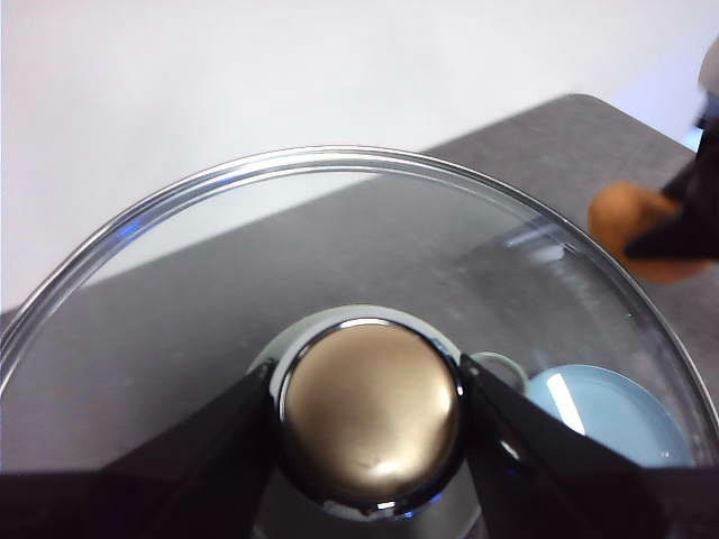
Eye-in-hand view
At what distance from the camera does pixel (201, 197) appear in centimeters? Estimated at 19.1 cm.
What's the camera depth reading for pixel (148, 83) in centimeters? Pixel (148, 83) sits about 62.9 cm away.
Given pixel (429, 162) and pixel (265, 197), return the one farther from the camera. That's pixel (265, 197).
